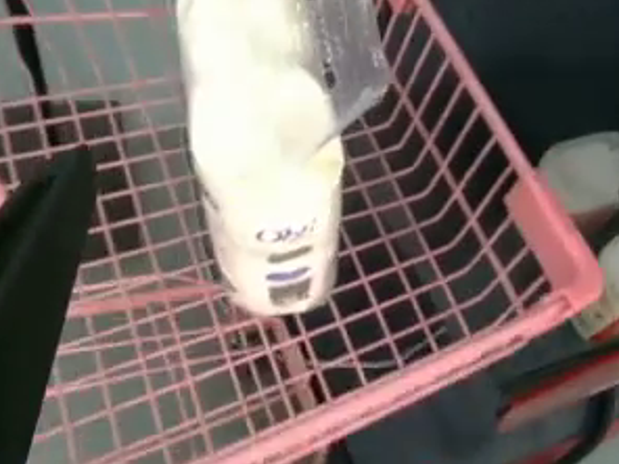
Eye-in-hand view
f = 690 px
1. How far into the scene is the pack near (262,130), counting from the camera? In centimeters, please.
30.8cm.
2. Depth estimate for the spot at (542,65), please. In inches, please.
28.7in.
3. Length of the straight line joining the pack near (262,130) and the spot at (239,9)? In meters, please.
0.071m.
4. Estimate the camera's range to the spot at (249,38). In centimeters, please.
32.7cm.
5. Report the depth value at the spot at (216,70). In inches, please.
12.6in.
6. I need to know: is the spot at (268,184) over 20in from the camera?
No.
